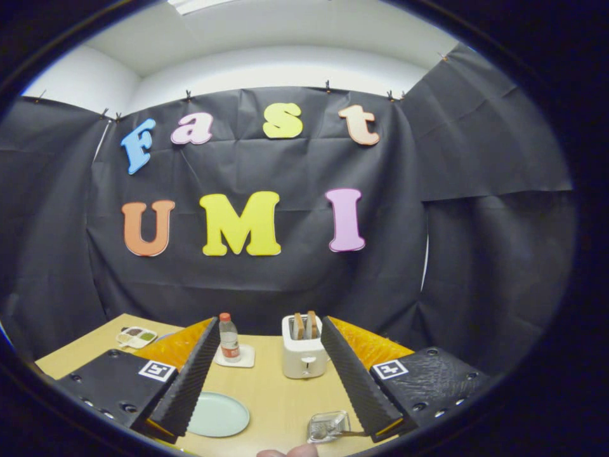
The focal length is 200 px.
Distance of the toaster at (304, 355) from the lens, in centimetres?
roughly 42.8 centimeters
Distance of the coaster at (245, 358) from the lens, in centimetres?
roughly 54.3 centimeters
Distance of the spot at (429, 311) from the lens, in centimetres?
roughly 73.6 centimeters
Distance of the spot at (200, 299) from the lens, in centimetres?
roughly 80.7 centimeters
